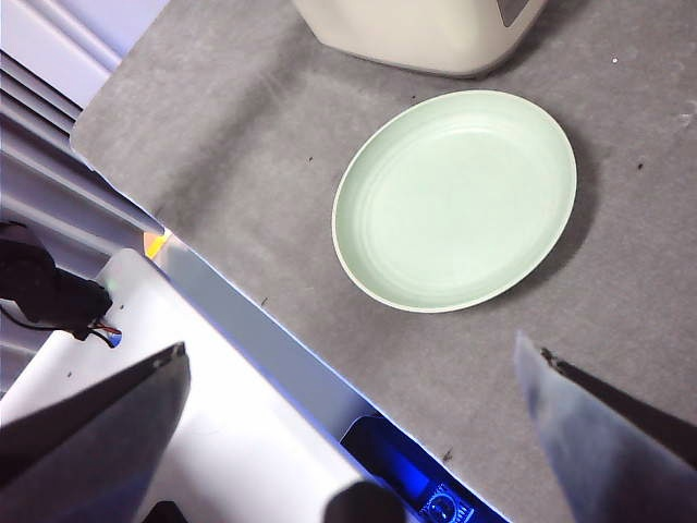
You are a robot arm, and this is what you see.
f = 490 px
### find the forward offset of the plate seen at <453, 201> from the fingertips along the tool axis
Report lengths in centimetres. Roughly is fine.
28 cm

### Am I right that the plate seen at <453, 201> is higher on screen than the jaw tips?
yes

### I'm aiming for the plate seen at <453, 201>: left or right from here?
right

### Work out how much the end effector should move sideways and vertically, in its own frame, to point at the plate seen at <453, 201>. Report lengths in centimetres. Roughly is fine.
right: 8 cm; down: 3 cm

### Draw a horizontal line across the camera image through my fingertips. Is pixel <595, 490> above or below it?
below

